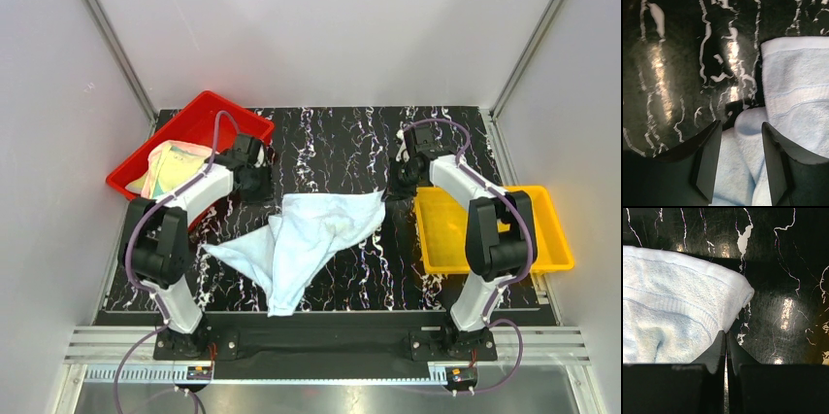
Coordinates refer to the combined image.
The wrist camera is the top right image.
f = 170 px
> What forward distance along the approach axis separates the fingertips from the towel @ [820, 99], in inches? Leave out the unit.
2.9
> Relative to the gripper, how far over to the left or right is the towel @ [820, 99], in inches? Leave out the unit. Count right as positive.
4.2
